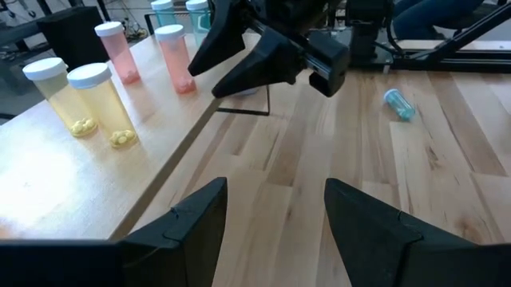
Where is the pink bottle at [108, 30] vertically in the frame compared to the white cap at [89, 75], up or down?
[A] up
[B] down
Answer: [A] up
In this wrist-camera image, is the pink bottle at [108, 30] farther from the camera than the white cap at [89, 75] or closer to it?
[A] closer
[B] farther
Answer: [B] farther
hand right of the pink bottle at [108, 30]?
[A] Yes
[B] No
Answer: [A] Yes
